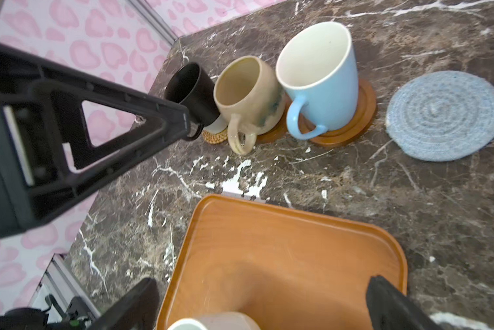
### Depth reading at the tray located at column 285, row 265?
10.9 inches

### How much jaw opening does the light blue mug located at column 315, row 68 require?
3.1 inches

### I'd like the distance from the camera to the light blue mug located at column 315, row 68.
11.3 inches

### Report the depth value at the grey-blue knitted coaster located at column 446, row 110.
9.7 inches

